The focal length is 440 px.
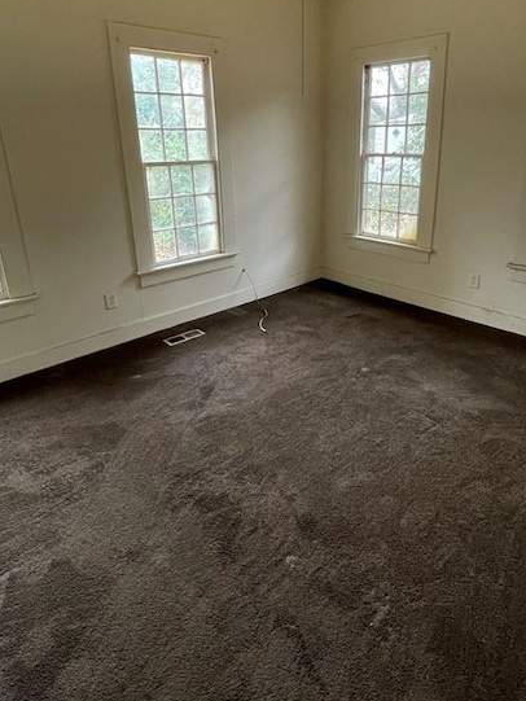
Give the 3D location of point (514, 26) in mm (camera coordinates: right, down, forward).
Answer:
(1734, -2228, 2597)

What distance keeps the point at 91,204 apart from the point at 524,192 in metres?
3.07

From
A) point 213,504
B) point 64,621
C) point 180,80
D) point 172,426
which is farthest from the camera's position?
point 180,80

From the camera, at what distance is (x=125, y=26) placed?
105 inches

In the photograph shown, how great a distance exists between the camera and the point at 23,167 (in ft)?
8.64

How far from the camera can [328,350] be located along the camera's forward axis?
128 inches

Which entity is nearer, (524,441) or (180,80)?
(524,441)

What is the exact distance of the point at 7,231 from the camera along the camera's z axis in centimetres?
270

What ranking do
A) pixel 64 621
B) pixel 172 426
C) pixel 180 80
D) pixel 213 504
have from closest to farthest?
pixel 64 621
pixel 213 504
pixel 172 426
pixel 180 80

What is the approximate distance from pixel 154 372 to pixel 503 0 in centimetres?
350

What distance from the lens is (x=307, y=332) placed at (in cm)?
354

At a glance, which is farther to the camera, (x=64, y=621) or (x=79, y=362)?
(x=79, y=362)

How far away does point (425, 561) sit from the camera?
67.6 inches

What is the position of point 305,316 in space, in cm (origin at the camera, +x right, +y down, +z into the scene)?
(38, -33, 382)

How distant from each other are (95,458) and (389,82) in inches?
143

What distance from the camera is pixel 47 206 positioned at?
2795 millimetres

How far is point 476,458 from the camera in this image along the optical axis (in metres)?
2.18

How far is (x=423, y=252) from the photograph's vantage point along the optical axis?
144 inches

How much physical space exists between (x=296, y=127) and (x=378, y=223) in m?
1.20

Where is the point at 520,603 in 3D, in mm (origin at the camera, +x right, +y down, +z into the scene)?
(874, 831, 1561)

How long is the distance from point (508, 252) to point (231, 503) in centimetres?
271

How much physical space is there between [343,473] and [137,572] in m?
0.95
